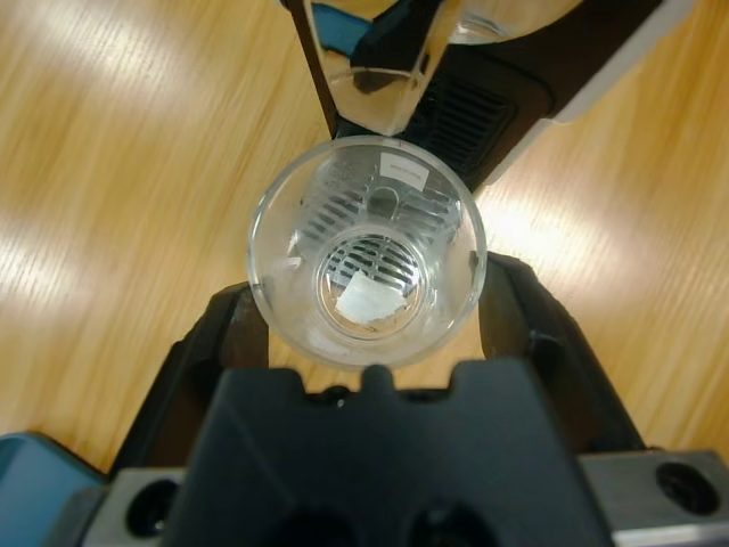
A string stretched from the spot at pixel column 44, row 362 to the spot at pixel column 79, row 48 would measure 21.2 centimeters.
Looking at the spot at pixel column 538, row 525 and the spot at pixel column 44, row 362, the one further back is the spot at pixel column 44, row 362.
The spot at pixel column 633, row 160 sits 21.1 centimeters from the camera.
The spot at pixel column 690, row 46 lies at roughly 21.0 centimeters from the camera.
The distance between the lens and the spot at pixel column 631, row 285 is 21.1 centimeters.
The range from the camera to the spot at pixel column 613, row 68 is 7.7 centimeters.
The distance between the lens and the spot at pixel column 79, row 48 is 21.8 centimeters.
